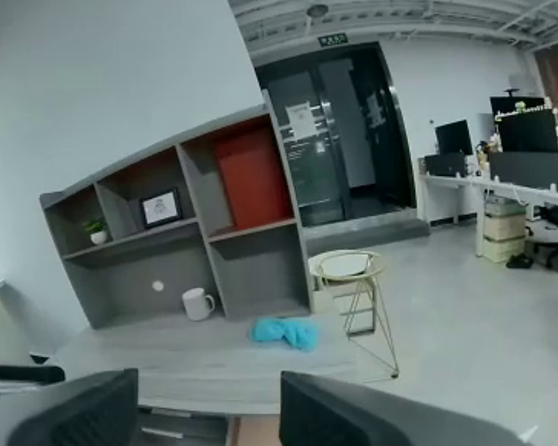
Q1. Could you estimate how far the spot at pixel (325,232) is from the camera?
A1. 357.8cm

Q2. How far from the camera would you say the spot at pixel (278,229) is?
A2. 76.3cm

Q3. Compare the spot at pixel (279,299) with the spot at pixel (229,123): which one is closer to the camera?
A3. the spot at pixel (229,123)

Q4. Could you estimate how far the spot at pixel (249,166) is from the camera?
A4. 68.5cm

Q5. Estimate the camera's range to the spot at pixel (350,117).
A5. 359.2cm

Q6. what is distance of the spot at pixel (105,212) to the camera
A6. 61.1cm

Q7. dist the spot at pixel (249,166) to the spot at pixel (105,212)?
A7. 48.6cm

